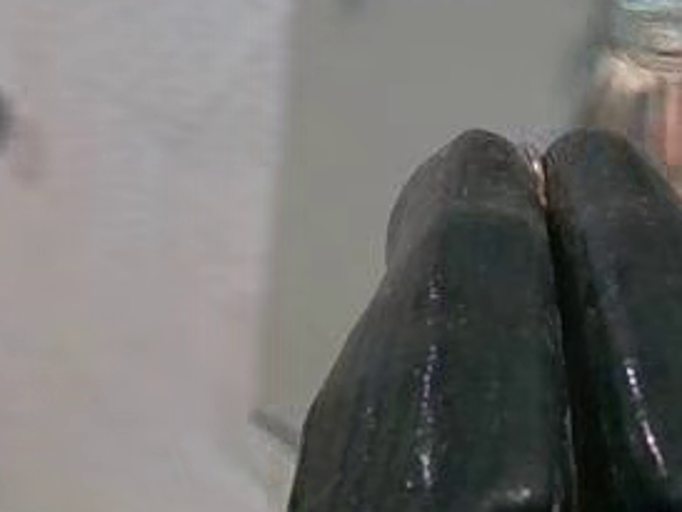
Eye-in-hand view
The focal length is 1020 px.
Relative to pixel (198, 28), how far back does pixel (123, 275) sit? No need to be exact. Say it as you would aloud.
six centimetres
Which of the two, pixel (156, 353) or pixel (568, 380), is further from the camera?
pixel (156, 353)
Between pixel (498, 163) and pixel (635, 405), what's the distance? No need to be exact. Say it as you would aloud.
three centimetres
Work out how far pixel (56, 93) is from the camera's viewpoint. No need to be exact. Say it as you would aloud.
thirty-two centimetres
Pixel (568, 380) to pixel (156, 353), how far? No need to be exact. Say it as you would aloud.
twenty-five centimetres
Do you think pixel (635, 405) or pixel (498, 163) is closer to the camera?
pixel (635, 405)
